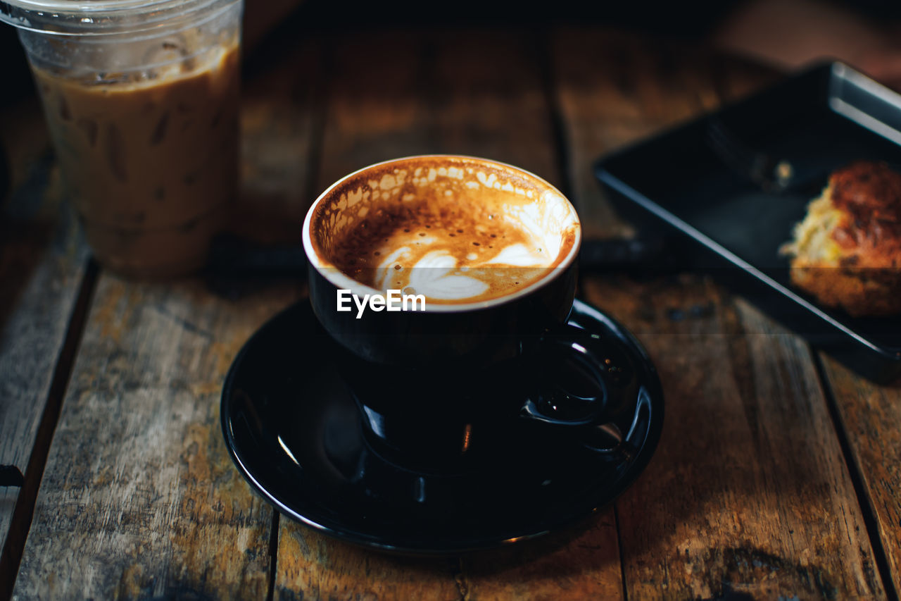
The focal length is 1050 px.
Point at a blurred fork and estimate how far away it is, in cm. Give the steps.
Position in the image: (749, 159)
Edge pixels: (707, 130), (788, 186)
Size in pixels = √((788 - 707)² + (186 - 130)²) = 98 px
Real size ≈ 5.0 cm
Depth = focal length · real size / size in pixels = 1050 · 5.0 / 98 = 53.6 cm
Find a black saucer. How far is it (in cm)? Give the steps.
Position in the image: (388, 495)
Edge pixels: (225, 430), (636, 474)
Size in pixels = √((636 - 225)² + (474 - 430)²) = 413 px
Real size ≈ 13.5 cm
Depth = focal length · real size / size in pixels = 1050 · 13.5 / 413 = 34.3 cm
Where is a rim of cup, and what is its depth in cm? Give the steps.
Position in the image: (435, 308)
Edge pixels: (303, 240), (578, 243)
Size in pixels = √((578 - 303)² + (243 - 240)²) = 275 px
Real size ≈ 8.3 cm
Depth = focal length · real size / size in pixels = 1050 · 8.3 / 275 = 31.7 cm
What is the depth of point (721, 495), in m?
0.359
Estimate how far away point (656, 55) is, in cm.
63.3
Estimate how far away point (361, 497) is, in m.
0.337
